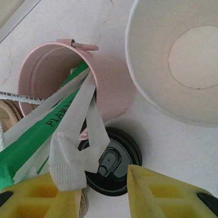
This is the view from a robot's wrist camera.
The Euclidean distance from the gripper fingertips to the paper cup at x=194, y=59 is 14.9 centimeters.
